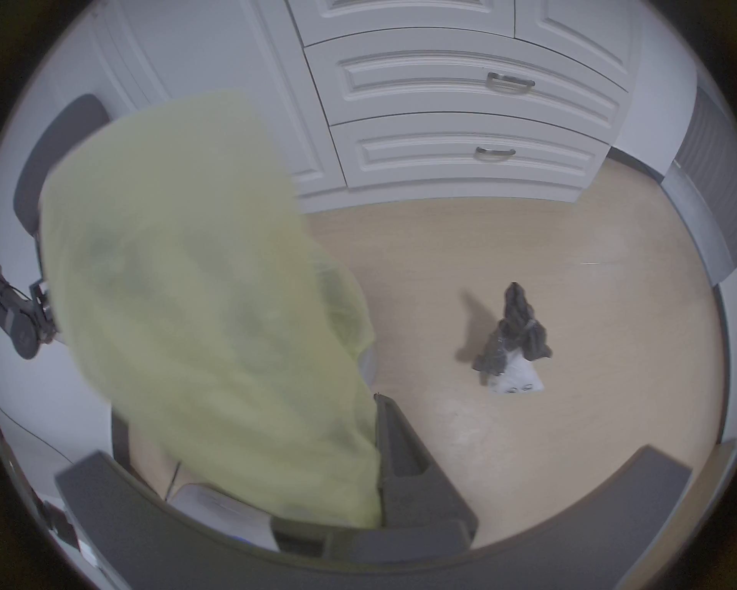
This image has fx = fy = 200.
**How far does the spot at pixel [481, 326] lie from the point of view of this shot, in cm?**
38.7

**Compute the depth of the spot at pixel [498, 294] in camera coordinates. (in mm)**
406

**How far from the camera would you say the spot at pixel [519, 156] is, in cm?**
37.3

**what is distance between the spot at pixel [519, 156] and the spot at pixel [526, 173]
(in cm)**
6.8

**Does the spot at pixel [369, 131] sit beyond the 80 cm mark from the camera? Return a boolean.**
False

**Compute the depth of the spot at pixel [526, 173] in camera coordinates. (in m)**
0.413

